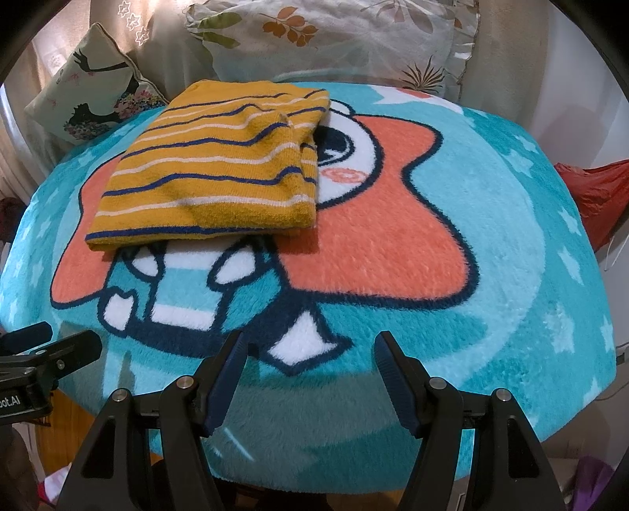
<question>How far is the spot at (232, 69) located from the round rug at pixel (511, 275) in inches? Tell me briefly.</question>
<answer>About 19.6 inches, straight-line.</answer>
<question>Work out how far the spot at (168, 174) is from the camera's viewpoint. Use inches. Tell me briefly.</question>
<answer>5.9 inches.</answer>
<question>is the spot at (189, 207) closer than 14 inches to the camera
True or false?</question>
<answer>True</answer>
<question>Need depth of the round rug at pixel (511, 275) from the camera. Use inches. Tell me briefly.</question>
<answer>Around 5.7 inches.</answer>
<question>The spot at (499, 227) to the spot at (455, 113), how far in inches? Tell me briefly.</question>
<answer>They're about 9.0 inches apart.</answer>
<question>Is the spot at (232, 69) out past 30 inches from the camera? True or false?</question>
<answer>False</answer>
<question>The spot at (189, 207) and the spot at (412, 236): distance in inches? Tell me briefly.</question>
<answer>Around 6.3 inches, point to point.</answer>
